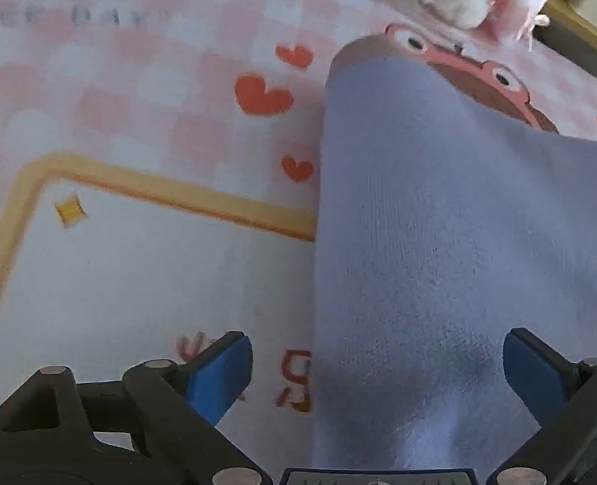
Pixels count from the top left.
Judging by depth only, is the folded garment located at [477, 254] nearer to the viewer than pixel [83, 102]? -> Yes.
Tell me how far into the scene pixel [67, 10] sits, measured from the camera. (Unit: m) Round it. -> 0.24m.
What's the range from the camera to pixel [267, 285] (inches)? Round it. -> 8in.
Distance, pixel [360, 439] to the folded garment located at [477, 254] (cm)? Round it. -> 8cm.
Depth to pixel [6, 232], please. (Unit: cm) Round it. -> 17cm.
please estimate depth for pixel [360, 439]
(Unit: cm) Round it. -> 14cm.
